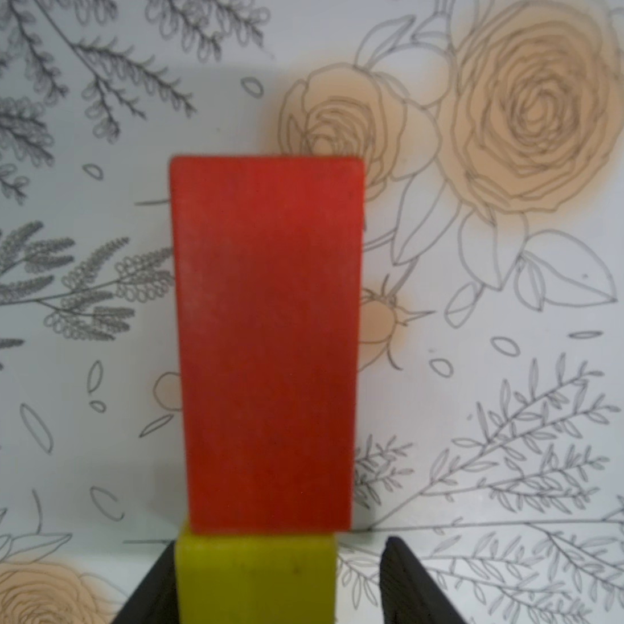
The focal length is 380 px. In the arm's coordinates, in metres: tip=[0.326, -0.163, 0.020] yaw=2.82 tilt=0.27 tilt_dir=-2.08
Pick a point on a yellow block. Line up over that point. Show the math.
Yellow block: at (255, 610)
Spot straight below the gripper: (280, 556)
Error right in the image ≈ -0.006 m
Error up in the image ≈ 0.008 m (as if seen from straight overhead; perspective puts the point's pixel below the landing spot)
Image right, in the arm's axes = (cos(yaw), sin(yaw)) = (cos(2.82), sin(2.82)) = (-0.949, 0.316)
Image up, in the arm's axes = (-sin(yaw), cos(yaw)) = (-0.316, -0.949)
Move = error right * image right + error up * image up = -0.006 * (-0.949, 0.316) + 0.008 * (-0.316, -0.949) = (0.003, -0.009) m
New position = tip + move = (0.326, -0.163) + (0.003, -0.009) = (0.329, -0.172) m
Distance to move = sqrt(0.003^2 + (-0.009)^2) = 0.009 m
Already lined up (within 0.02 m)? 0.009 < 0.02, so yes
